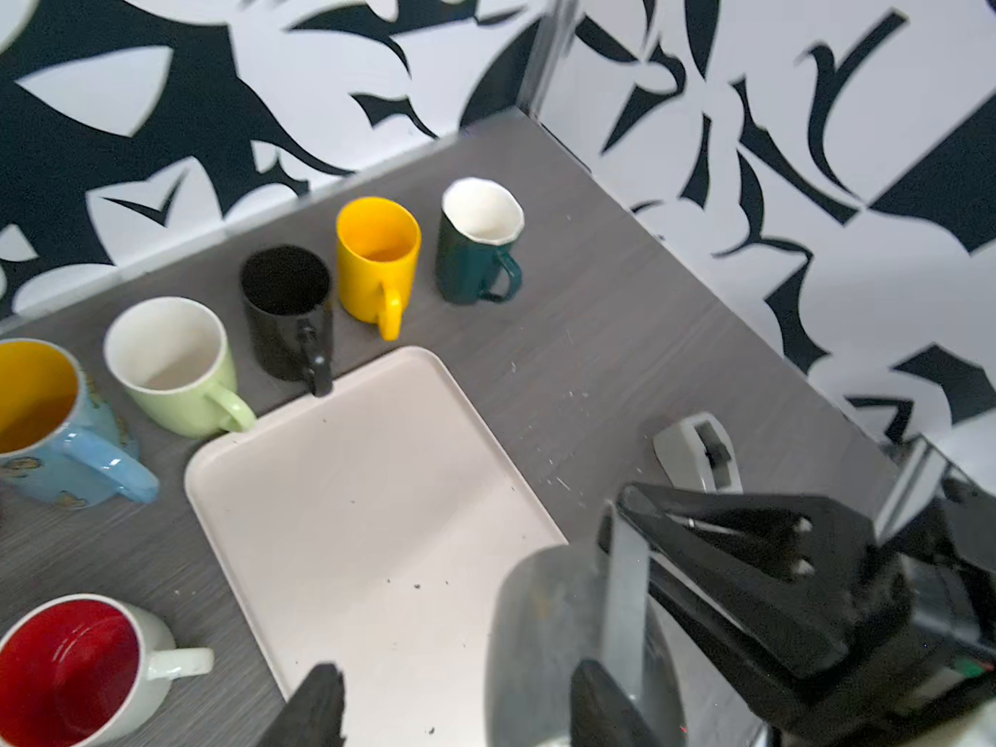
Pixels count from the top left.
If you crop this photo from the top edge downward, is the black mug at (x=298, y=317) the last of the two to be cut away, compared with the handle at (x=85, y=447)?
no
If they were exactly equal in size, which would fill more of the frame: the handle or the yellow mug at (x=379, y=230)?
the handle
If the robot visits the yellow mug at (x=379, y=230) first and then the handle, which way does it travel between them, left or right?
left
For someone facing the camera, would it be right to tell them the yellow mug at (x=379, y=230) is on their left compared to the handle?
yes
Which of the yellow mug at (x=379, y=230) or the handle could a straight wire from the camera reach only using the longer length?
the yellow mug
